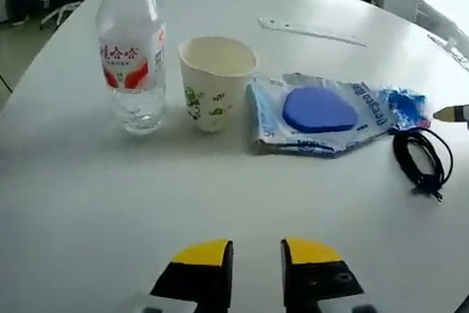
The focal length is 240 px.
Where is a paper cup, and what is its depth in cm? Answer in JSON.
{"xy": [217, 64], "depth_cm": 23.8}
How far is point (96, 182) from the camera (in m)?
0.179
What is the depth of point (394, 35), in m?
0.745
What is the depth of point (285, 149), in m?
0.251
